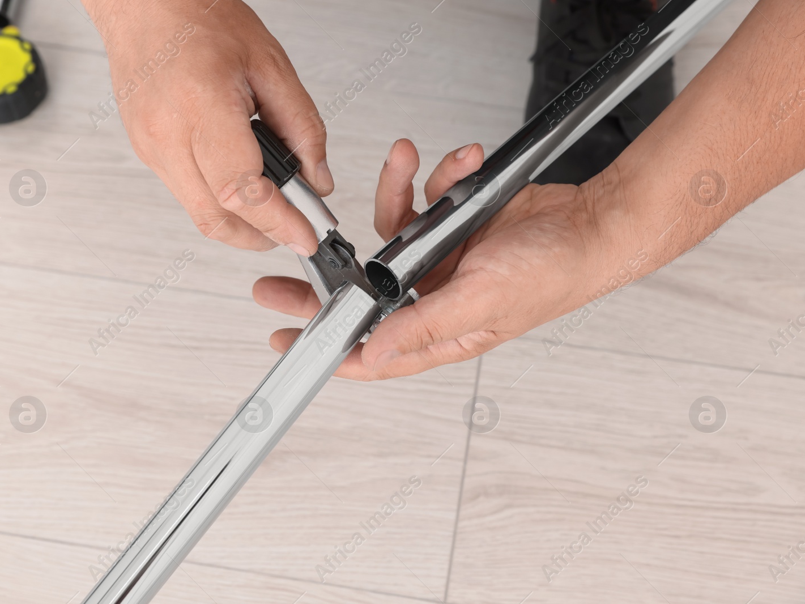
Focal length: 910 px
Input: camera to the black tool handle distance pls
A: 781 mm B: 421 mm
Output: B
